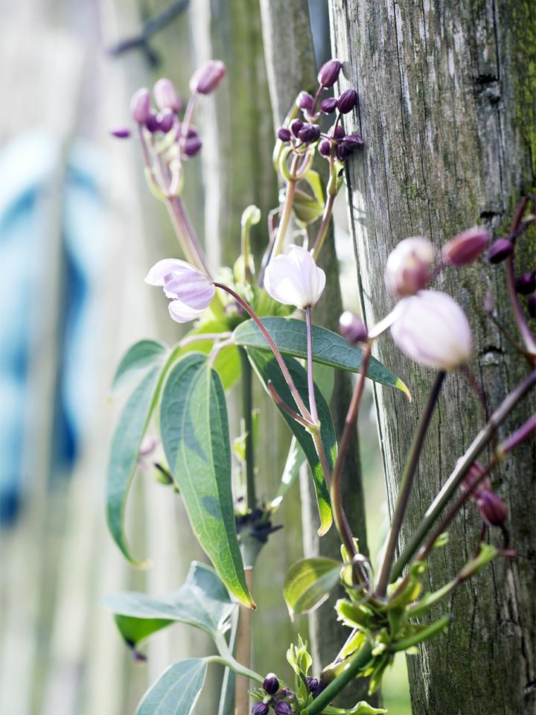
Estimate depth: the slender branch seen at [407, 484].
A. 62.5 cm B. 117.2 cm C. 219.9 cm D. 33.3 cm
D
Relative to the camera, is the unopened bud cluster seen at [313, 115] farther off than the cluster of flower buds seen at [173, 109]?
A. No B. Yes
A
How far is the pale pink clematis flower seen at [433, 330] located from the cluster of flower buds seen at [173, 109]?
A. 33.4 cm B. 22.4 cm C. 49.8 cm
B
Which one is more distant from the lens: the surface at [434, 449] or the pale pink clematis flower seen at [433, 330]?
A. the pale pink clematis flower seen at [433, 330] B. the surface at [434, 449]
B
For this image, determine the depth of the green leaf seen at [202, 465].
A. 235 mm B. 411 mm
B
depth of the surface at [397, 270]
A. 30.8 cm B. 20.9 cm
A
